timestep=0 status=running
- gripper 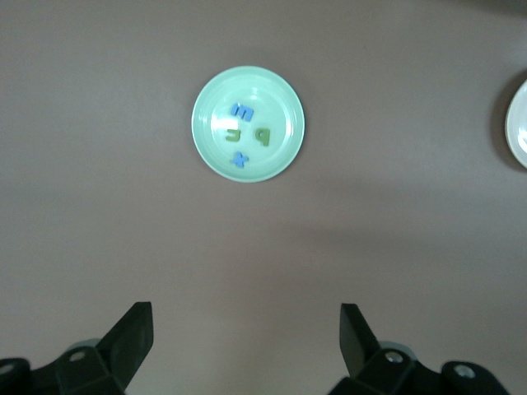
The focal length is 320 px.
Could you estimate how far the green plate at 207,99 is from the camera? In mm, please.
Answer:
566 mm
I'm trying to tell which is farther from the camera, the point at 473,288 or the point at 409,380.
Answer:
the point at 473,288
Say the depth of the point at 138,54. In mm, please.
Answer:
570 mm
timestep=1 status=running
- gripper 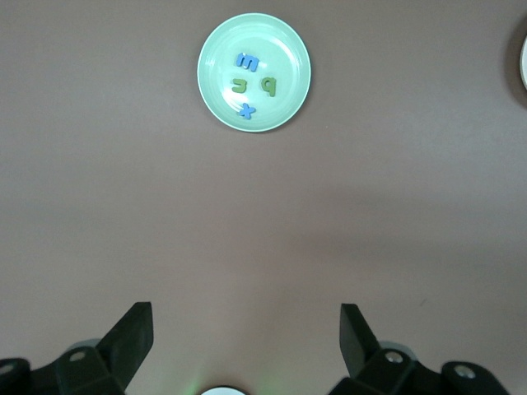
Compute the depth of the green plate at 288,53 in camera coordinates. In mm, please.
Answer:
569 mm
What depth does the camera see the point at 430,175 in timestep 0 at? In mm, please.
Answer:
607 mm
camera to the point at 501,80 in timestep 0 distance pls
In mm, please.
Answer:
578 mm
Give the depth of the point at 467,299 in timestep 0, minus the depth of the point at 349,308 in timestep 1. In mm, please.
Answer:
506 mm
